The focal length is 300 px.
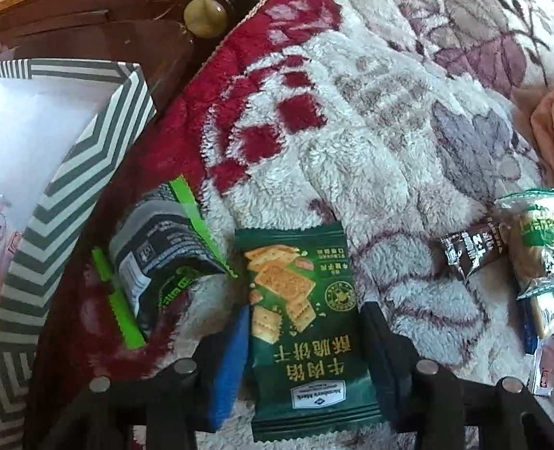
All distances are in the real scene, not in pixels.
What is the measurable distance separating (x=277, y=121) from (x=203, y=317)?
11.4cm

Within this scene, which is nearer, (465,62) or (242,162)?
(242,162)

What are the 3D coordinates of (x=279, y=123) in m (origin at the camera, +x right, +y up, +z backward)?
(0.001, 0.059, -0.167)

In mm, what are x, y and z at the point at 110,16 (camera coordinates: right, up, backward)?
(-326, 392, -392)

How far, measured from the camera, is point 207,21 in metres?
0.375

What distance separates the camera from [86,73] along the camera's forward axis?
0.132 metres

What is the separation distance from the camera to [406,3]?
222mm

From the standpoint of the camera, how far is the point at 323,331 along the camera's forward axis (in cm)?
10.9

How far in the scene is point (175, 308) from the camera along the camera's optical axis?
122 millimetres

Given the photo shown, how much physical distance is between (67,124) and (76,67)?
37 millimetres

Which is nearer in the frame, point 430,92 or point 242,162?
point 242,162

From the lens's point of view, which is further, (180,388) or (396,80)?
(396,80)

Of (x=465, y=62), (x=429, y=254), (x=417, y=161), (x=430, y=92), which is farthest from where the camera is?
(x=465, y=62)

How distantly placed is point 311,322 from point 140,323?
0.067m

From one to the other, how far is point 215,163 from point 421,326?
13.8 cm

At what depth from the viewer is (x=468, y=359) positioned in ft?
0.405

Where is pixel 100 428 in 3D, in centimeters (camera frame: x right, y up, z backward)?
(-4.4, -4.7, -4.9)

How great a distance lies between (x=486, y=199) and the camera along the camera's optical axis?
0.538ft

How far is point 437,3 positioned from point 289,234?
0.971ft

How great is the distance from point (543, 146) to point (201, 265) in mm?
346

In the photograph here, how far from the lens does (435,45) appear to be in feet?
0.780

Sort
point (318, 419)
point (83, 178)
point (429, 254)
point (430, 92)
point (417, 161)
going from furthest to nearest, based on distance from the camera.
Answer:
point (430, 92) → point (417, 161) → point (429, 254) → point (83, 178) → point (318, 419)

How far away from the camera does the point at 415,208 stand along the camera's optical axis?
0.153 m
